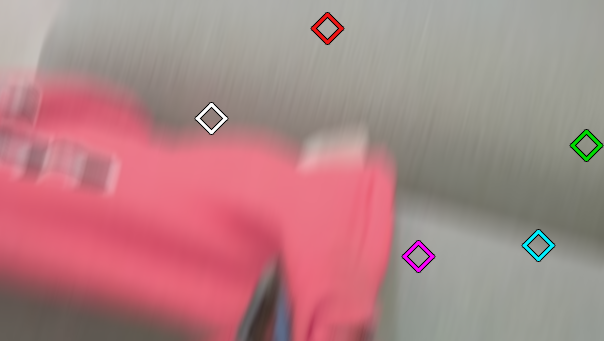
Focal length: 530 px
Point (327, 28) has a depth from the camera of forty-four centimetres.
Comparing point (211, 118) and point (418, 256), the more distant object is point (211, 118).
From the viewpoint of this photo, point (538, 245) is twenty-nine centimetres away.
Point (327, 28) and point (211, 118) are twelve centimetres apart.
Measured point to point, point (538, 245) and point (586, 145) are fourteen centimetres apart.
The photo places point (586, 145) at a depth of forty centimetres.
